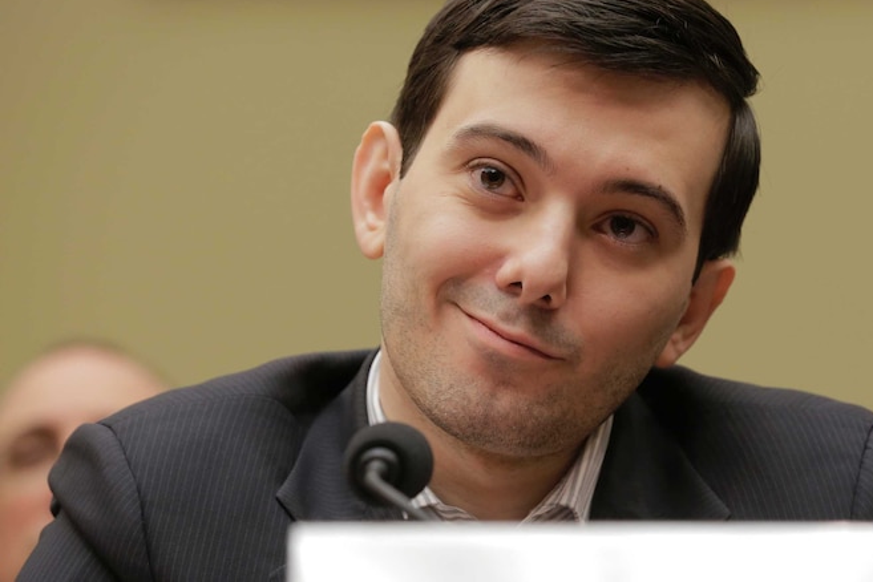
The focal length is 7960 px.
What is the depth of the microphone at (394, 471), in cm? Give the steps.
Edges: (409, 425), (409, 518)
True span across the view: about 3.9 cm
Span in pixels = 518 - 425 = 93 px
Depth = focal length * true span / span in pixels = 7960 * 3.9 / 93 = 333.8 cm
